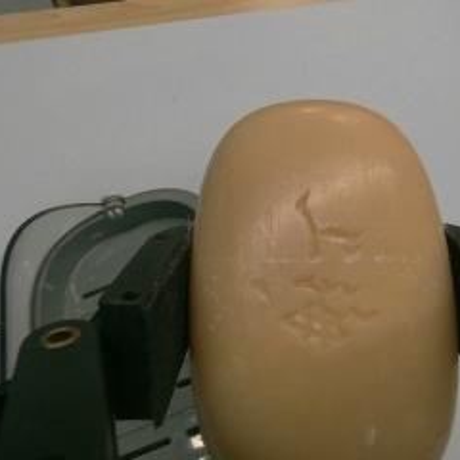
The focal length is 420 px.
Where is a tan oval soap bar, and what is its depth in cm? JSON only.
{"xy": [324, 349], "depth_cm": 7.4}
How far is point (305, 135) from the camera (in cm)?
9.0
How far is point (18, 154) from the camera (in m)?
0.243
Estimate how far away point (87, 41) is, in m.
0.305
